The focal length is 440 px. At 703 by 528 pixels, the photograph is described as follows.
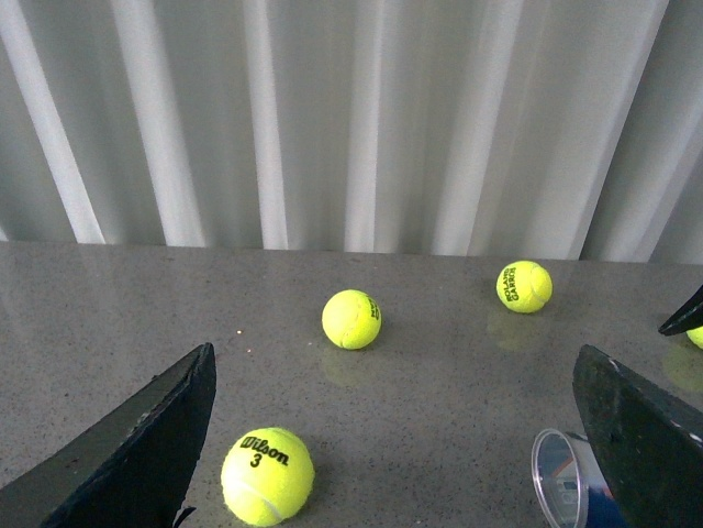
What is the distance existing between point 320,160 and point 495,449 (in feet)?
1.49

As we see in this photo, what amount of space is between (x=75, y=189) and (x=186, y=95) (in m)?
0.23

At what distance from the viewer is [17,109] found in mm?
607

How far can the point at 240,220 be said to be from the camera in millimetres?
725

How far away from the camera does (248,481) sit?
1.009 feet

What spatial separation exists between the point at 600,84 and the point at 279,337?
537 mm

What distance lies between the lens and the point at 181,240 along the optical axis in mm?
705

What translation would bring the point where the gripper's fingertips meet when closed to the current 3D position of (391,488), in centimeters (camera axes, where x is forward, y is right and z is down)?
(26.6, 2.5, 16.3)

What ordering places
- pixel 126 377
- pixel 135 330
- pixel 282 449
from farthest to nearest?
pixel 135 330
pixel 126 377
pixel 282 449

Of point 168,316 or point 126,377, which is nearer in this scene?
point 126,377

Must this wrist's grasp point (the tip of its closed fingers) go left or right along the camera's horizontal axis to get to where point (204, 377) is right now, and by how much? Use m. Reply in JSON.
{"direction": "left", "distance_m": 0.040}

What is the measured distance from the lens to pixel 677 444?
0.07m

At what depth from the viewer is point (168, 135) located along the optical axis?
60.5 centimetres

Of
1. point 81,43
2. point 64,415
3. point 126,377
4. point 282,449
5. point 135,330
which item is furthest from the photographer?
point 81,43

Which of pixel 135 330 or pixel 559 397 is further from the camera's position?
pixel 135 330

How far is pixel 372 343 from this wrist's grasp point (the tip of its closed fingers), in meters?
0.43

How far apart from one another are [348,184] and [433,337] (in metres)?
0.27

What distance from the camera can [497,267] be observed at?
0.70 m

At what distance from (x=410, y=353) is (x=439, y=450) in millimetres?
132

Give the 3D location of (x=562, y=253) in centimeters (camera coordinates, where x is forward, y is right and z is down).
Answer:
(72.4, 35.2, -2.8)

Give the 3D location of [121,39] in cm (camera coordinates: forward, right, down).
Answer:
(54.5, -28.9, -29.1)

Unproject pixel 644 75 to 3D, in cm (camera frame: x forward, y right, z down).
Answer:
(58.9, 39.8, -26.5)

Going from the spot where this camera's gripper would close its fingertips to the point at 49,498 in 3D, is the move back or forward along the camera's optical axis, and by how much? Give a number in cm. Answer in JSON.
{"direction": "back", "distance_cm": 4.4}

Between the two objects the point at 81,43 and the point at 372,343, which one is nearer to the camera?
the point at 372,343

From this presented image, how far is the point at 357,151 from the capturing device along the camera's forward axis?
628mm

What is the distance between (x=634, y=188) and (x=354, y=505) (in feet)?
2.05

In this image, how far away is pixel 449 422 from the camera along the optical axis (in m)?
0.43
